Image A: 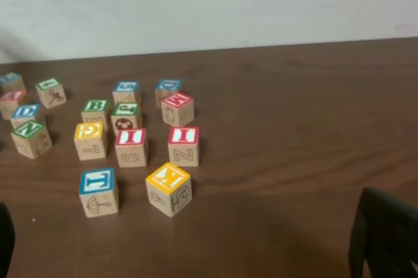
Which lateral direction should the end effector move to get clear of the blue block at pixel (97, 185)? right
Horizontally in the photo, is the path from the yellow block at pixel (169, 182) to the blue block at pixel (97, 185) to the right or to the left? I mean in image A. left
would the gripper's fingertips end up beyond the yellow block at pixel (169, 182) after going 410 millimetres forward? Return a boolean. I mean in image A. true
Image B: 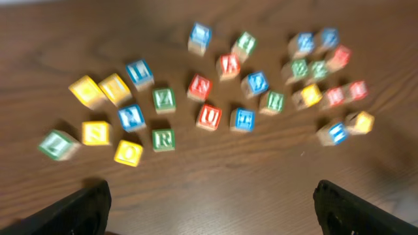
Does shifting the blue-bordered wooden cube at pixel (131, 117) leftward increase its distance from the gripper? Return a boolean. true
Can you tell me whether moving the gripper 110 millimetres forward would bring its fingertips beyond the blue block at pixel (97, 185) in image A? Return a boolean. false
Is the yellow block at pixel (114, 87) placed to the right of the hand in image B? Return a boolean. false
